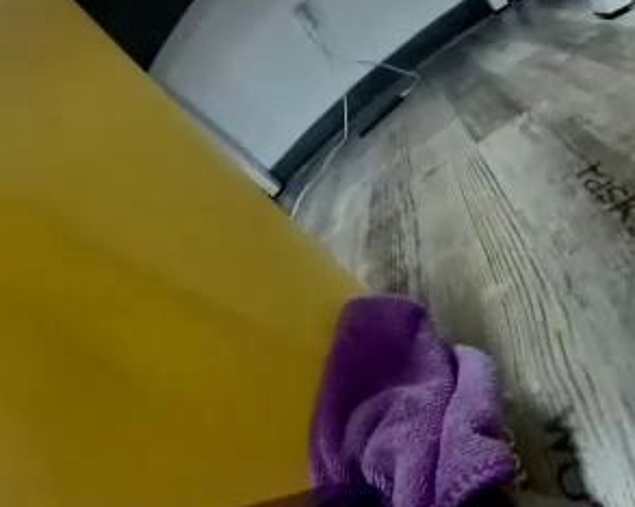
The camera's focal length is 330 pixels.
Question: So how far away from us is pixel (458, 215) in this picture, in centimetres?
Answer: 31.6cm

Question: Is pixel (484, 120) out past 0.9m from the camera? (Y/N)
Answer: N

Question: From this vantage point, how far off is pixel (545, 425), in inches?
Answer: 4.9in

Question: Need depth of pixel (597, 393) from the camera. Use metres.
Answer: 0.113m

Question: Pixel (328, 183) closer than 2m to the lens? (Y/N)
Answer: Y

